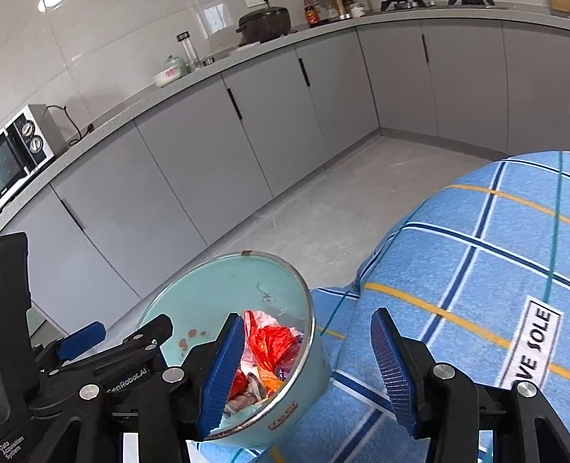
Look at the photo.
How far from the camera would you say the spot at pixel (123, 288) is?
It's 113.6 cm away.

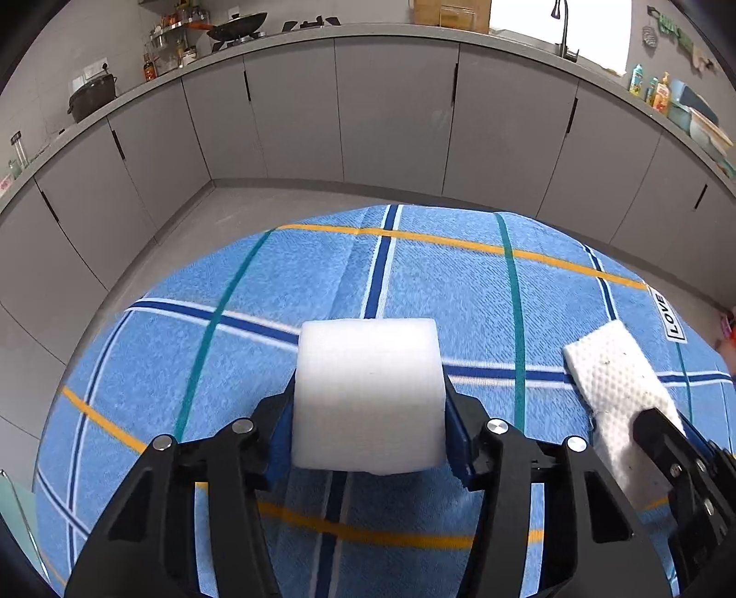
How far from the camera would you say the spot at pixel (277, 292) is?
It's 14.5 cm away.

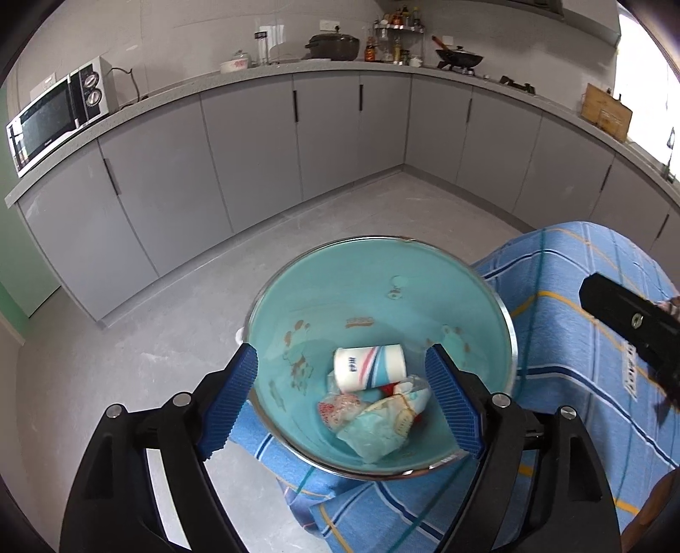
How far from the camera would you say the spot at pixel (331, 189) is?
It's 138.3 cm away.

